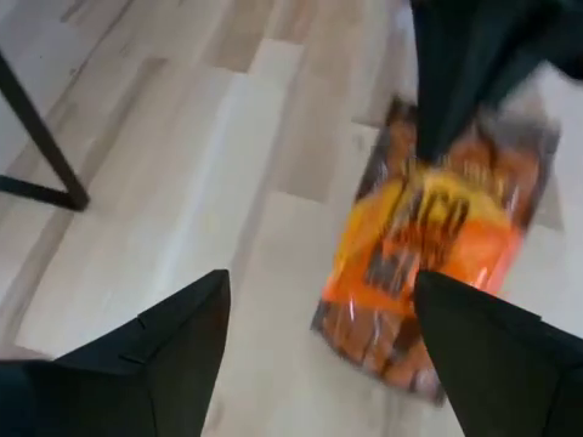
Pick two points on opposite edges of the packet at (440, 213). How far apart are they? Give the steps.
Actual size ≈ 12.4 cm
Opposite edges: (375, 375), (481, 113)
Apparent size = √((481 − 375)² + (375 − 113)²) = 283 px
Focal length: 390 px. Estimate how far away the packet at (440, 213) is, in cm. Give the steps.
Distance from the camera = focal length × actual size ÷ apparent size = 390 × 12.4 ÷ 283 = 17.1 cm
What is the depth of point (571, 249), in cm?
28.5
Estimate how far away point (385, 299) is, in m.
0.177
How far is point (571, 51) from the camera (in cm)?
15.5
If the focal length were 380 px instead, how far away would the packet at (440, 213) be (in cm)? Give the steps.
Distance from the camera = focal length × actual size ÷ apparent size = 380 × 12.4 ÷ 283 = 16.7 cm
